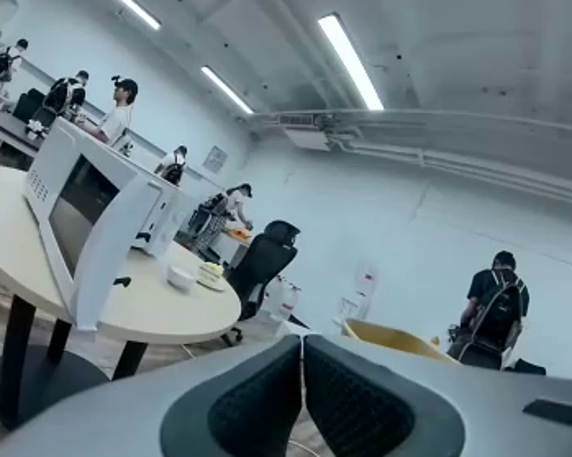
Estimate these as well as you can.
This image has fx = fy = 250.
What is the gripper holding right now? Nothing; it's empty.
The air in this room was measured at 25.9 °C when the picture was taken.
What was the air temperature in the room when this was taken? The air temperature in the room was 25.9 °C.
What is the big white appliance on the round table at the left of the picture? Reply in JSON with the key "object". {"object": "microwave"}
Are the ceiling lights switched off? No, the ceiling lights are on.
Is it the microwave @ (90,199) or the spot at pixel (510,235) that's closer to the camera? The microwave @ (90,199) is closest.
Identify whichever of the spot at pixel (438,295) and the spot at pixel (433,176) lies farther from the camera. The spot at pixel (433,176) is the more distant one.
